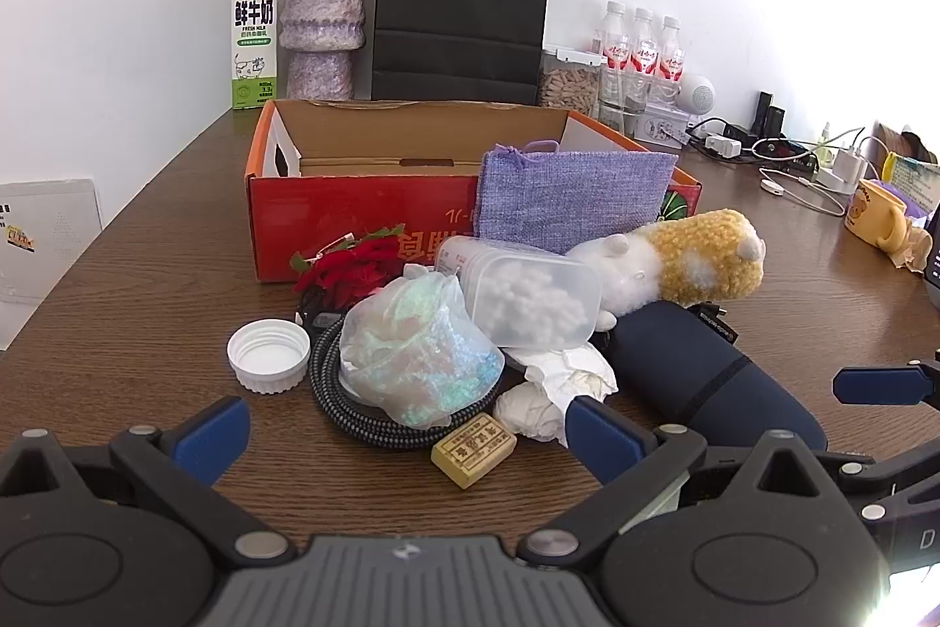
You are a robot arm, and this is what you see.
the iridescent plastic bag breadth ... 2.1 inches.
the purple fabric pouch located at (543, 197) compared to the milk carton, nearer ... The purple fabric pouch.
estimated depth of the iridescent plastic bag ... 7.2 inches.
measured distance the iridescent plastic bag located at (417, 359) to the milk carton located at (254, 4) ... 26.8 inches.
